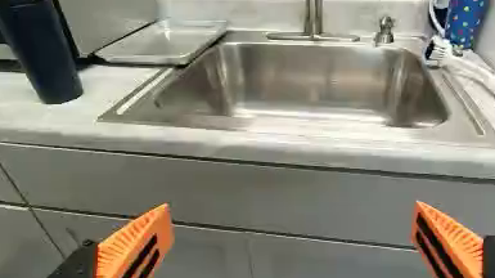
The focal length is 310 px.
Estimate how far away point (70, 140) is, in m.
0.50
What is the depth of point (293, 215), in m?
0.53
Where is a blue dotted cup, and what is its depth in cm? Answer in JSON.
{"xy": [468, 16], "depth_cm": 71.7}
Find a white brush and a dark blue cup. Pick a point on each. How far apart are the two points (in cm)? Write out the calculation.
White brush: pixel (489, 83), depth: about 57.2 cm
Dark blue cup: pixel (39, 50), depth: about 50.2 cm
Gap in the image plane: about 78.8 cm
Depth gap = 57.2 - 50.2 = 7.0 cm
Straight-line distance = sqrt(gap in the image plane^2 + depth gap^2) = sqrt(78.8^2 + 7.0^2) = 79.1 cm
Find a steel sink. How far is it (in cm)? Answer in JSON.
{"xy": [296, 85], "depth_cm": 88.6}
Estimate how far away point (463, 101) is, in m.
0.55
